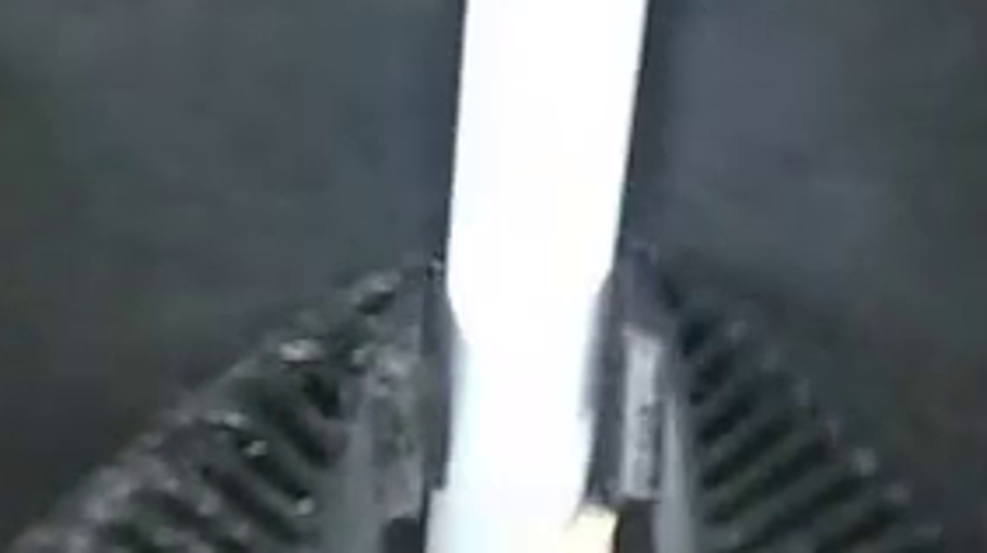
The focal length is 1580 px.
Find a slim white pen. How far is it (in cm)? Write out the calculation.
Position in the image: (551, 61)
Endpoints: (447, 315), (604, 326)
Apparent size = sqrt((604 - 447)^2 + (326 - 315)^2) = 157 px
Real size: about 1.3 cm
Distance = focal length * real size / apparent size = 1580 * 1.3 / 157 = 13.1 cm
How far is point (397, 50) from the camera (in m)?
0.125
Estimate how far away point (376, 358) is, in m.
0.117
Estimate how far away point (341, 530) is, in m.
0.104
